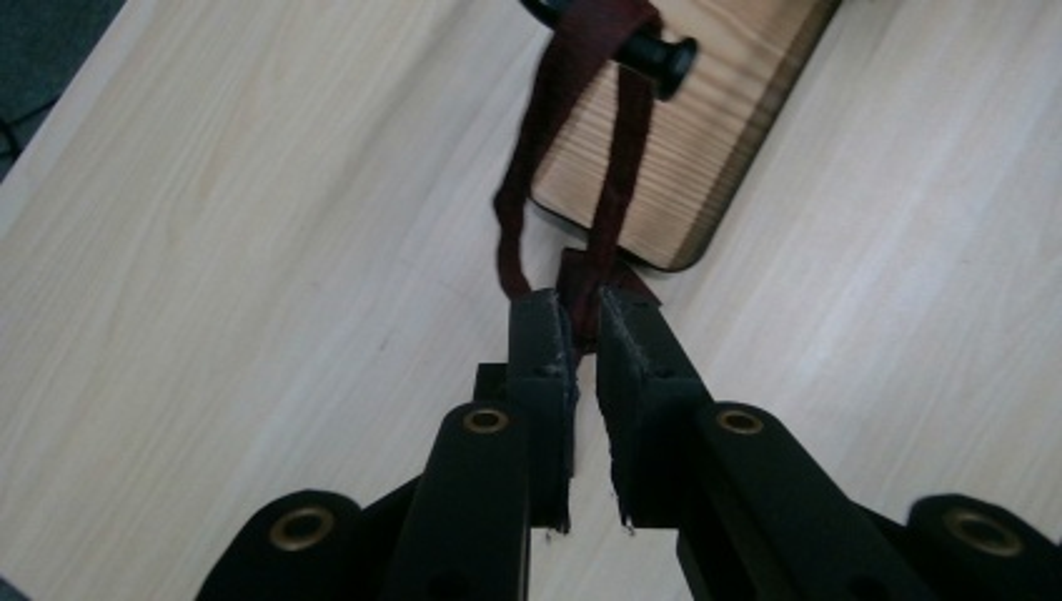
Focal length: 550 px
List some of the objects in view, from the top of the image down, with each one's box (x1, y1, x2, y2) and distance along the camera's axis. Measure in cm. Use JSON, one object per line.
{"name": "wooden board", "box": [534, 0, 839, 270], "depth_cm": 29.0}
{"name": "wooden board", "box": [0, 0, 1062, 601], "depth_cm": 31.2}
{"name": "black rod", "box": [521, 0, 699, 100], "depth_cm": 11.0}

